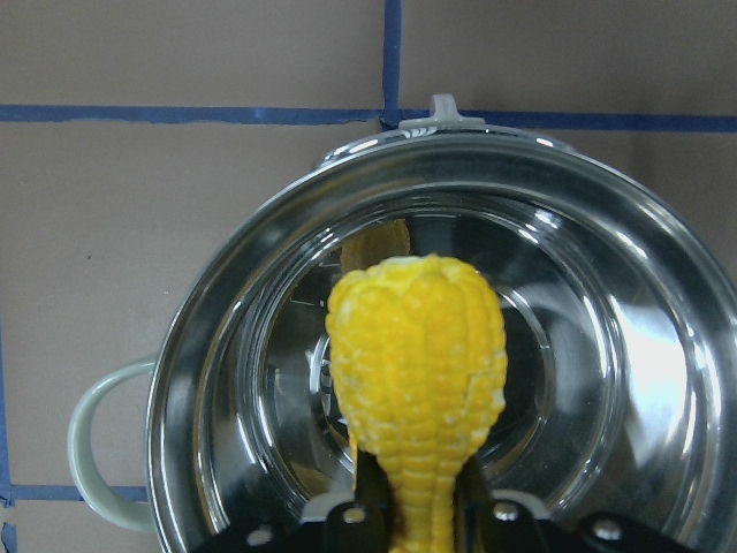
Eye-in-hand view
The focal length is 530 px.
Operator: How far would the fingers have to move in a straight line to touch the corn located at (416,325)? Answer in a sentence.
Robot: Right now, the corn located at (416,325) is 0.047 metres from the gripper tips.
Operator: What side-to-side motion aligns the claw with the pot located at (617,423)? Answer in a sentence.
Robot: The lateral move that lines the hand up with the pot is 0.103 metres to the right.
Operator: tcp to the pot along the approach axis, how far
Answer in a sentence.
Robot: The pot lies ahead of the gripper tips, along the gripper axis, by 0.088 metres.
